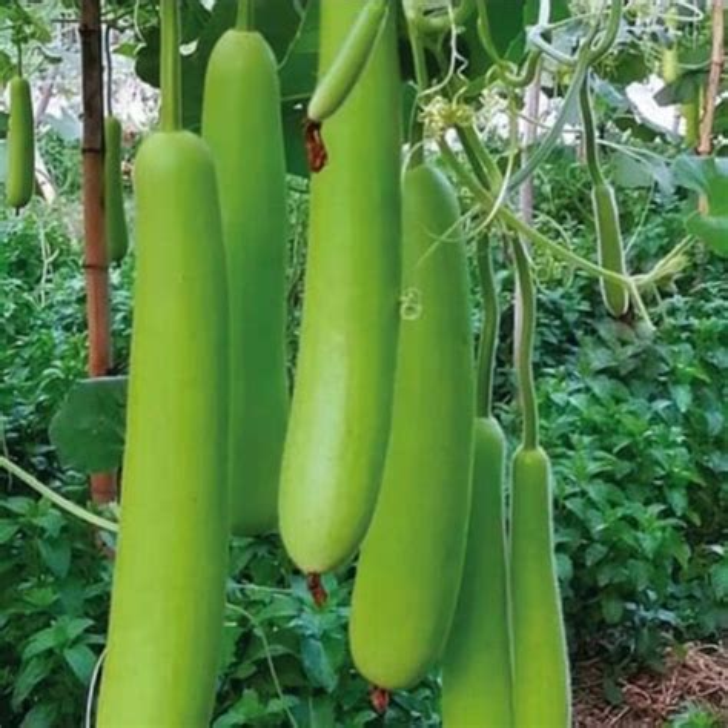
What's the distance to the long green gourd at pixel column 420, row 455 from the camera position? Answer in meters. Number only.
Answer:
1.56
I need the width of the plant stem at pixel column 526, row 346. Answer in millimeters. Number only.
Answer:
12
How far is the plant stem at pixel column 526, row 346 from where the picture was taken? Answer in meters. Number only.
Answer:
1.79
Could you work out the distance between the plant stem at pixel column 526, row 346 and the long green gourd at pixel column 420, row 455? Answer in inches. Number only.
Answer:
10
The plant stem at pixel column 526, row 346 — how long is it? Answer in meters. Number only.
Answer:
0.17
